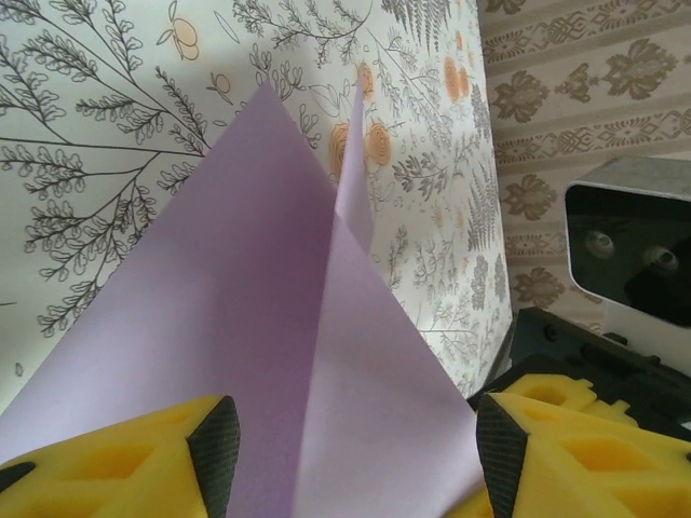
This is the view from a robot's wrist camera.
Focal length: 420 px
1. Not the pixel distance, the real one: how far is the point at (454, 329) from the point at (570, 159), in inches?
13.5 inches
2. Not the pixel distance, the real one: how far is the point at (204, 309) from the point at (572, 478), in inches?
4.7 inches
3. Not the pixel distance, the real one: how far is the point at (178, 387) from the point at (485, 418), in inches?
3.7 inches
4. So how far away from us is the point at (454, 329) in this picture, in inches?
14.6 inches
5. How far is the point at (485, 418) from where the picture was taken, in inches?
3.5 inches
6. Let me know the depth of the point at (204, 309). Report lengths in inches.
5.7 inches
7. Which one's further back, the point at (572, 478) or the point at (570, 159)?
The point at (570, 159)
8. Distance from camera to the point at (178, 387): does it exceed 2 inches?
Yes
